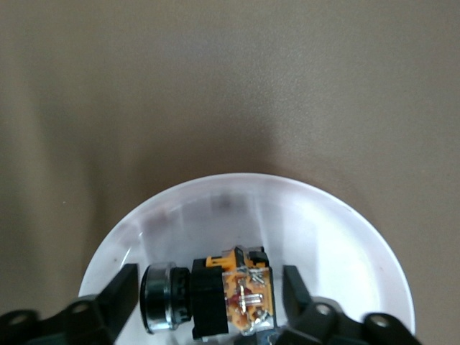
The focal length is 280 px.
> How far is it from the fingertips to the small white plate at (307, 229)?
6.1 centimeters
